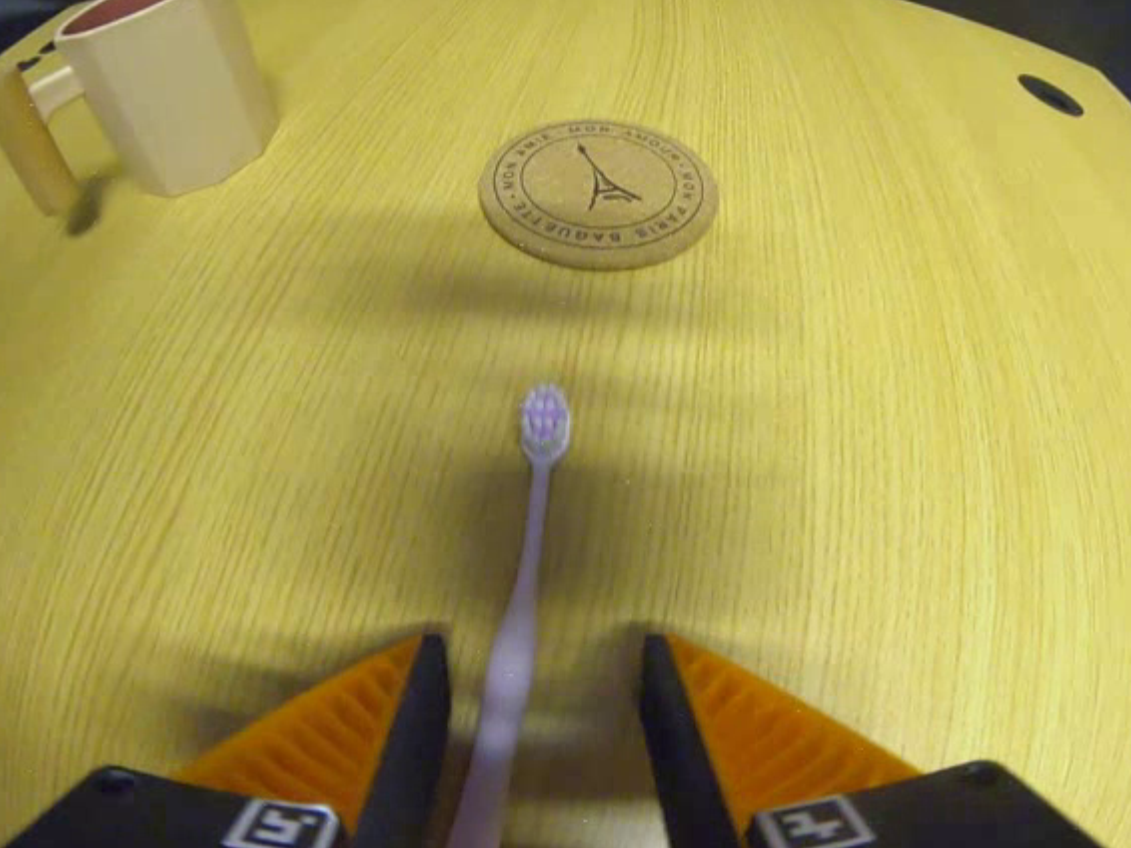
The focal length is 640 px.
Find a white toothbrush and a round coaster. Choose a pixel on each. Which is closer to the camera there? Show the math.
White toothbrush: pixel (486, 773), depth ≈ 13.3 cm
Round coaster: pixel (602, 197), depth ≈ 24.2 cm
Depths: 13.3 < 24.2
Closer: white toothbrush
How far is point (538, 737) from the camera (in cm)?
14.1
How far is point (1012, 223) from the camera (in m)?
0.24
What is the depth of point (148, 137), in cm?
23.0
